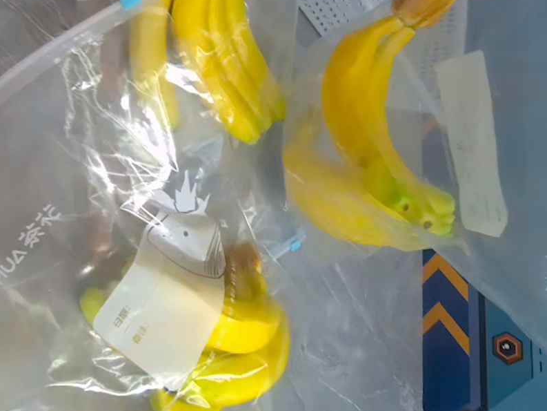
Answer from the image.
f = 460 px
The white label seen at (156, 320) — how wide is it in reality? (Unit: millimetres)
70 millimetres

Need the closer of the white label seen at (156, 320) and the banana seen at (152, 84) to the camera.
the white label

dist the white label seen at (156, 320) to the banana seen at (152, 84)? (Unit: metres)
0.175 metres

